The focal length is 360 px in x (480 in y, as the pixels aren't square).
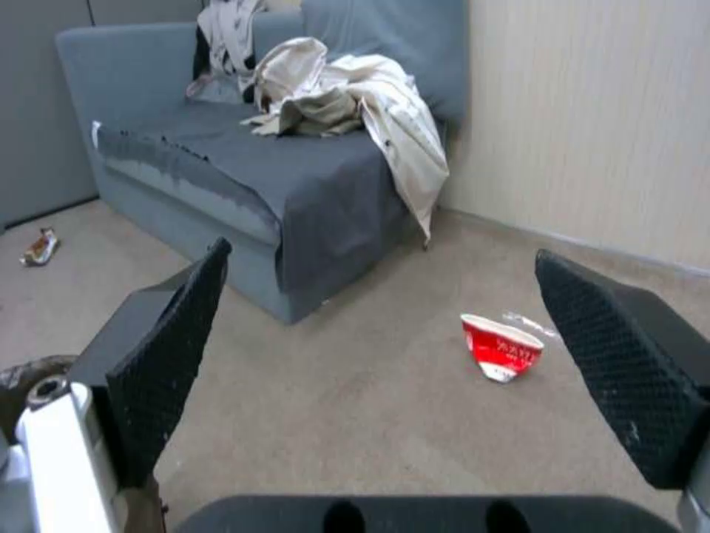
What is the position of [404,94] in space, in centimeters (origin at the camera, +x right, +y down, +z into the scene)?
(14.3, -38.3, 105.9)

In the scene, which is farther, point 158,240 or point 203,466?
point 158,240

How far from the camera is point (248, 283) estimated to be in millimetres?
955

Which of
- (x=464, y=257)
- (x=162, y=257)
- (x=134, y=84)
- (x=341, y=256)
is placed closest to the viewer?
(x=341, y=256)

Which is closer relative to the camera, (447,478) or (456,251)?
(447,478)

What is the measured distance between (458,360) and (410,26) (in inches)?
31.00

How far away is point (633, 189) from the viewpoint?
996 millimetres

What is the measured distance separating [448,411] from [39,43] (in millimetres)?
1889

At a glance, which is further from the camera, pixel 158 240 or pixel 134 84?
pixel 134 84

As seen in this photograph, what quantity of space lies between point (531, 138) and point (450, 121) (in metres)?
0.255

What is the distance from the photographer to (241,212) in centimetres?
83.7

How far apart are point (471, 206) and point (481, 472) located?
87.0 cm

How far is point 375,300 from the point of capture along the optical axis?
96.5cm

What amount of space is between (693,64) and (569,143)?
0.286 meters

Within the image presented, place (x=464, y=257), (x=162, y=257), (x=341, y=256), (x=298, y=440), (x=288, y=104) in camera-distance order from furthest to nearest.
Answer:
(x=162, y=257), (x=464, y=257), (x=288, y=104), (x=341, y=256), (x=298, y=440)

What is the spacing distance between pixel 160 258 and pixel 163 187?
0.211 meters

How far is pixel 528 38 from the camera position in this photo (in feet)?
3.454

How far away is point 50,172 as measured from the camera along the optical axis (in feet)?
5.208

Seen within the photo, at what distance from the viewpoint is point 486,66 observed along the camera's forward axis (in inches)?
45.15

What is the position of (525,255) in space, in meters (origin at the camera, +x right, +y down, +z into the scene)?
(0.512, -0.031, 1.092)

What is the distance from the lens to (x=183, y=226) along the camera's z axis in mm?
1138

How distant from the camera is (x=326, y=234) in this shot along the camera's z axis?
844mm

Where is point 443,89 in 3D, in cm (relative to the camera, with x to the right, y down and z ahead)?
(27.4, -42.1, 113.4)
